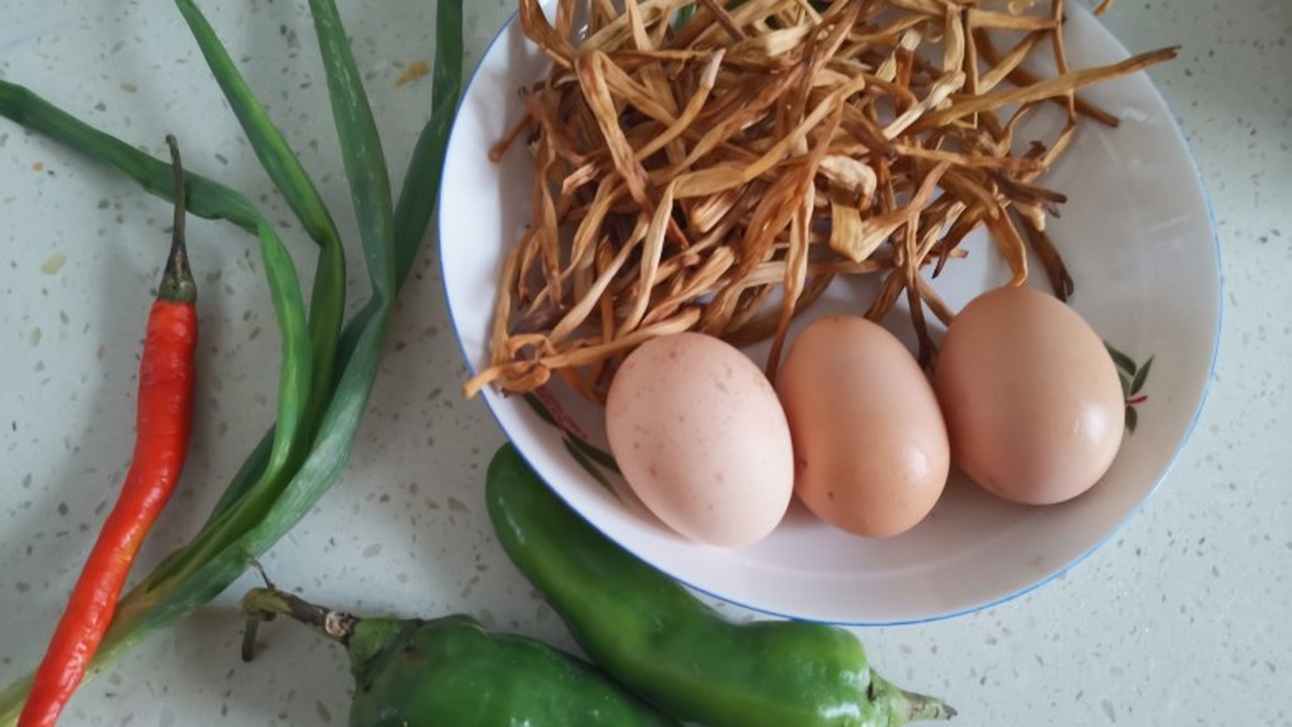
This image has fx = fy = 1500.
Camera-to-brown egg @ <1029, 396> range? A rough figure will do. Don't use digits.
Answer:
Three hundred fifty-seven millimetres
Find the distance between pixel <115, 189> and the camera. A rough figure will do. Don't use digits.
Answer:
Four hundred twenty-four millimetres
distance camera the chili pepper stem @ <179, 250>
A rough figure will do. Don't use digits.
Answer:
Four hundred one millimetres
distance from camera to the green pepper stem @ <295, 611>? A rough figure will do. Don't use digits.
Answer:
Three hundred seventy-five millimetres
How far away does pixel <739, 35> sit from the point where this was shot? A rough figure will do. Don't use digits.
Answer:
Three hundred ninety millimetres
